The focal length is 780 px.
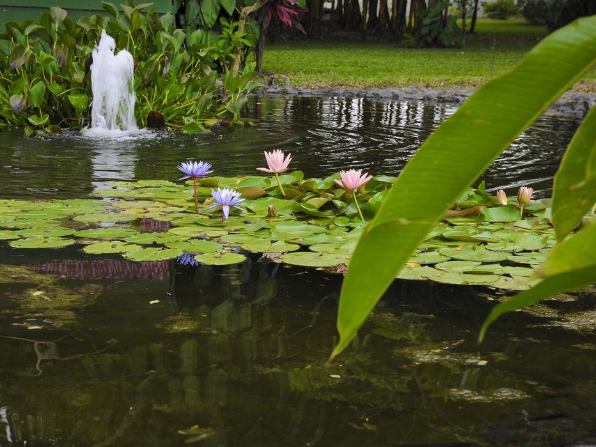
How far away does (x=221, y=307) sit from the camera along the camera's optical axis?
6.50 ft

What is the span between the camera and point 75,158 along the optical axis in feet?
13.9

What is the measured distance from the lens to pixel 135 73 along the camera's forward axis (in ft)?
17.7

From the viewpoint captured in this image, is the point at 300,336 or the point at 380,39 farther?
the point at 380,39

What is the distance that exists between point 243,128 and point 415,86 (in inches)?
136

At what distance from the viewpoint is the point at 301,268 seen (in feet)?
7.74

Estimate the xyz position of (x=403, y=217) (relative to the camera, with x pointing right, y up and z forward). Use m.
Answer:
(0.10, 0.01, 0.77)

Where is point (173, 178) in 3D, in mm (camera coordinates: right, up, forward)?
(-604, 217, 3757)

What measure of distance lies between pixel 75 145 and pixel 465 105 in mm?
4290

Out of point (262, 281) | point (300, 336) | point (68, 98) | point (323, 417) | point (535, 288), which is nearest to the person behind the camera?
point (535, 288)

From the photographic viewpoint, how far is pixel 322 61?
11603 millimetres

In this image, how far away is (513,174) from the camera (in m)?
4.09

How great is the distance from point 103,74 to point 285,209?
2675mm

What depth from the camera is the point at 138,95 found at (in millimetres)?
5459

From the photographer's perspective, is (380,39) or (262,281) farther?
(380,39)

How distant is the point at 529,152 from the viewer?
192 inches

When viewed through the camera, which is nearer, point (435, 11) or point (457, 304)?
point (457, 304)

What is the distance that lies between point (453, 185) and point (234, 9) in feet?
24.8

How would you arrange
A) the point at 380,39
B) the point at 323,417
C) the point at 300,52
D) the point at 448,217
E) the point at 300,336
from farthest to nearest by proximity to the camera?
the point at 380,39 > the point at 300,52 > the point at 448,217 > the point at 300,336 > the point at 323,417

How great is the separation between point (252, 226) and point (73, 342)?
114cm

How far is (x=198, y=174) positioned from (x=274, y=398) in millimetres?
1462

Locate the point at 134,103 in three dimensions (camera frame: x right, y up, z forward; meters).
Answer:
(-1.14, 0.84, 5.39)

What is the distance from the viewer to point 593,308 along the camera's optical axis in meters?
2.06
